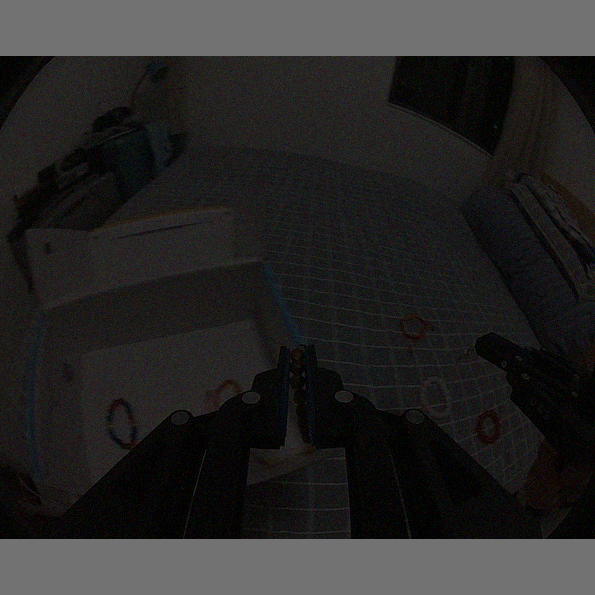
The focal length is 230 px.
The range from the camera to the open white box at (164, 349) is 293 mm.
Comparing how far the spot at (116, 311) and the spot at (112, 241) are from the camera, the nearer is the spot at (116, 311).
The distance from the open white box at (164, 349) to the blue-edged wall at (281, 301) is 200 mm.
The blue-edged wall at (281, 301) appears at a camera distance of 243 mm.
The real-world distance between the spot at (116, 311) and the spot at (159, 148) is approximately 874 mm.
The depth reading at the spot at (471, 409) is 285 mm.
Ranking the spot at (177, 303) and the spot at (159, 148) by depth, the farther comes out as the spot at (159, 148).
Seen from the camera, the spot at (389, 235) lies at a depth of 654 mm.
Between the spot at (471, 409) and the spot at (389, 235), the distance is 547 mm.
